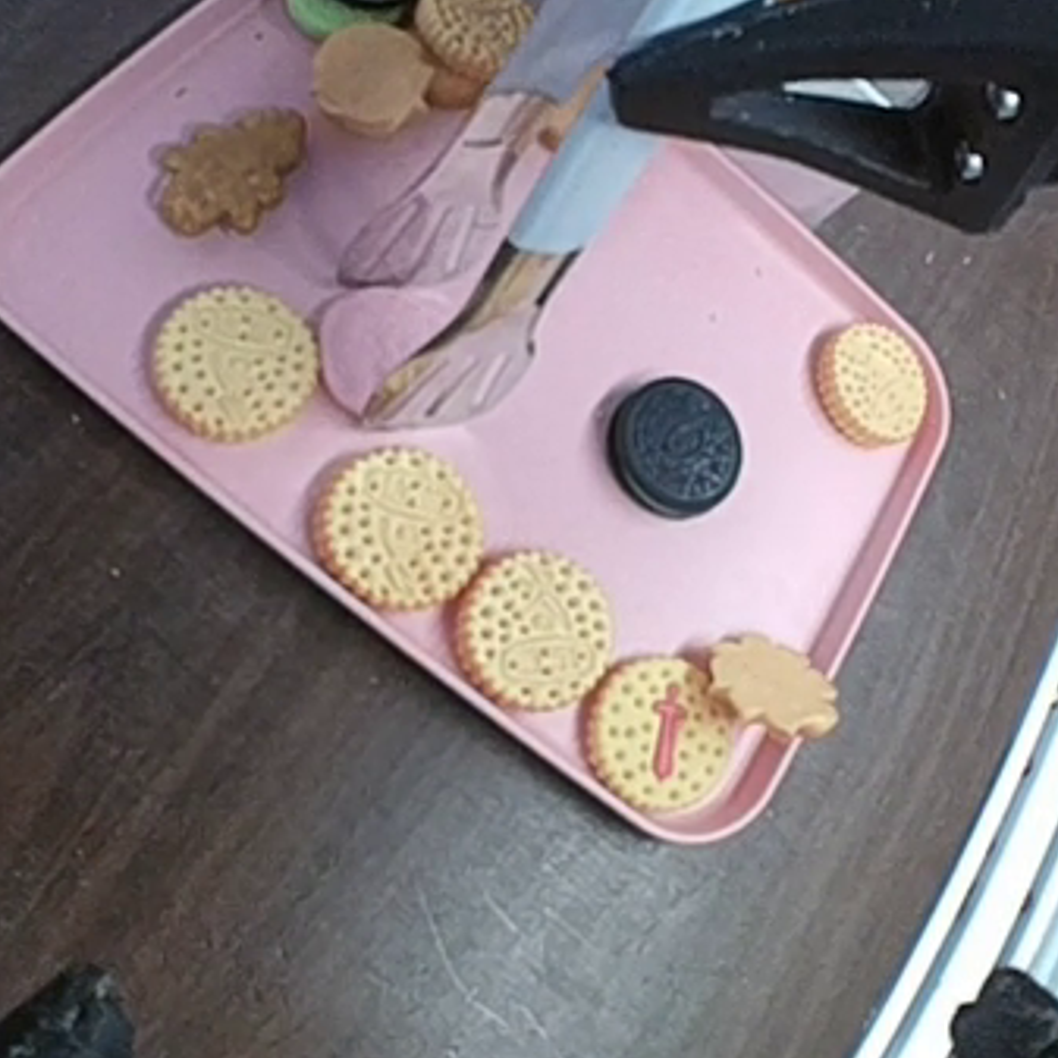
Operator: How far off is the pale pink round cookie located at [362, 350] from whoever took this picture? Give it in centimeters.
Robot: 31.3
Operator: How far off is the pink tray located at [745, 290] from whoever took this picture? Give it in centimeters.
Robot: 37.9
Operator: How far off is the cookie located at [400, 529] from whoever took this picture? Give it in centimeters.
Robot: 29.8
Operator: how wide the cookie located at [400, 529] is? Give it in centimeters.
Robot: 4.9
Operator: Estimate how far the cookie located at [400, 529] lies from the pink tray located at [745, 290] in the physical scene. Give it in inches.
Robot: 6.5
